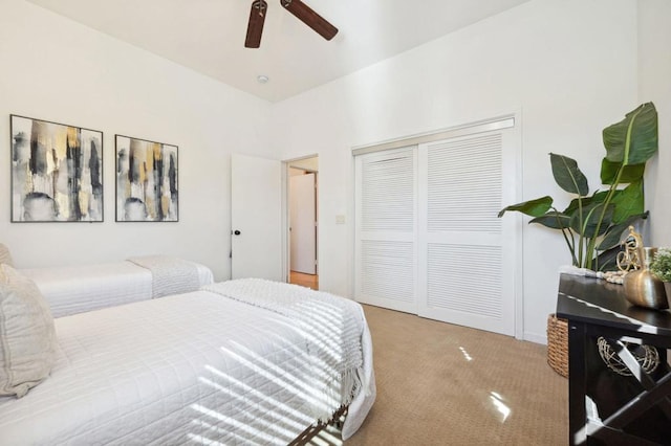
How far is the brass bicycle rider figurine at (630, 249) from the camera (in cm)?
125.8
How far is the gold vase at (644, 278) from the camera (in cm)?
102.3
